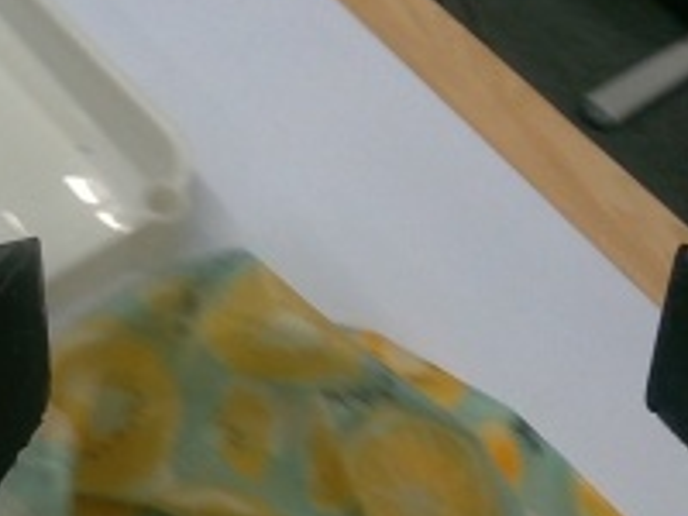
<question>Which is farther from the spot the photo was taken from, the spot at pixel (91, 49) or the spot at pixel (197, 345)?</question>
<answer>the spot at pixel (91, 49)</answer>
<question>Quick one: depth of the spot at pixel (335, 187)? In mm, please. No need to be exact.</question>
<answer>331 mm</answer>
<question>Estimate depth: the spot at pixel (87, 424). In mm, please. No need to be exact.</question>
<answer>213 mm</answer>
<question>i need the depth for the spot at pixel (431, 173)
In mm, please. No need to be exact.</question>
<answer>352 mm</answer>
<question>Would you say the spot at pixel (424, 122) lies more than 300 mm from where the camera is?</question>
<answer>yes</answer>
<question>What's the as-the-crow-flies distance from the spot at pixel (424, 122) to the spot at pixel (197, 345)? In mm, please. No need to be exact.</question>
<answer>195 mm</answer>
